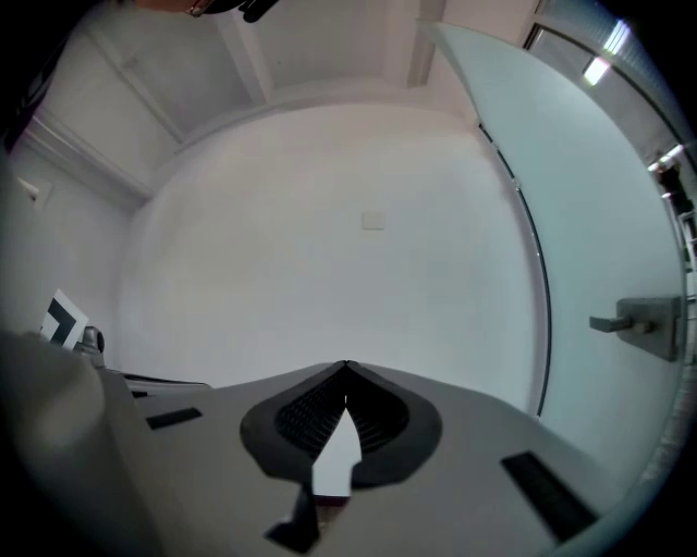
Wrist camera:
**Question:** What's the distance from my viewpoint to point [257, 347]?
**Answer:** 23.2 in

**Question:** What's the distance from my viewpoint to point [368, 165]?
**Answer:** 29.2 in

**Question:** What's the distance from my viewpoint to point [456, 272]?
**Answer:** 24.8 in

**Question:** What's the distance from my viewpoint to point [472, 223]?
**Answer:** 26.5 in

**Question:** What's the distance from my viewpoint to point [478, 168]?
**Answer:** 29.2 in

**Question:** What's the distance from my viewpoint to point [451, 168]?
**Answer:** 29.1 in

